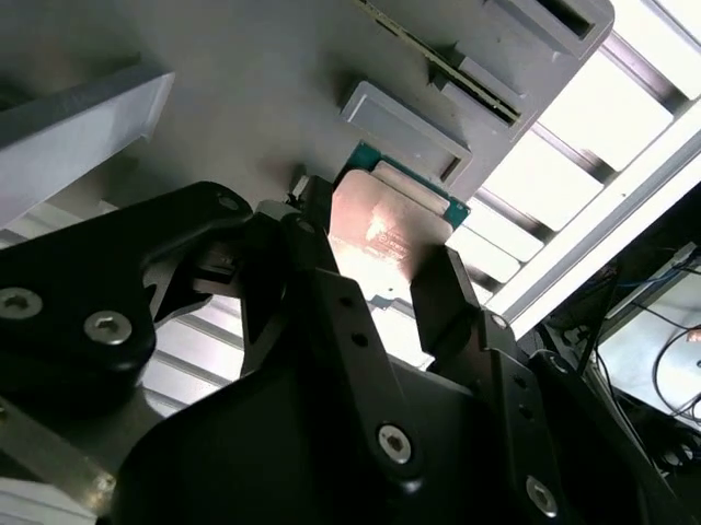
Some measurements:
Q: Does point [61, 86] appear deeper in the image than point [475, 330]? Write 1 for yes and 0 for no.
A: 1
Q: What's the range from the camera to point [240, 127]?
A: 7.6 inches.
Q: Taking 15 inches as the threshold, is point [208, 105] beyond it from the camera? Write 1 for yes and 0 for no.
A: 0
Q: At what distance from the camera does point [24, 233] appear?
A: 9.1 inches.
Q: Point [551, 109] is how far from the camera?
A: 7.5 inches.
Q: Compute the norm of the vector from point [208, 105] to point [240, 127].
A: 0.6 inches.
